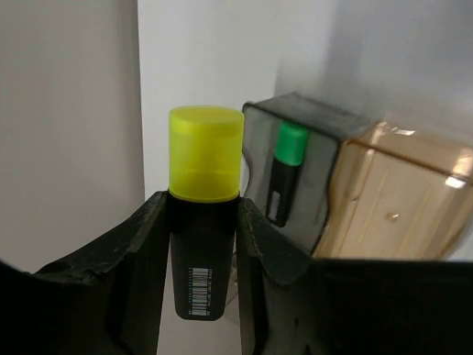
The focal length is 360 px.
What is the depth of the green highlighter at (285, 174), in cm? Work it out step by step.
True size ≈ 2.5 cm
Endpoints: (270, 171), (298, 177)
Apparent size = √((298 − 270)² + (177 − 171)²) = 29 px
Depth = focal length × true size / apparent size = 360 × 2.5 / 29 = 31.0 cm
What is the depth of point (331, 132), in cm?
23.1
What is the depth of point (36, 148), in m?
0.359
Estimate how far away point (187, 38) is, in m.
0.356
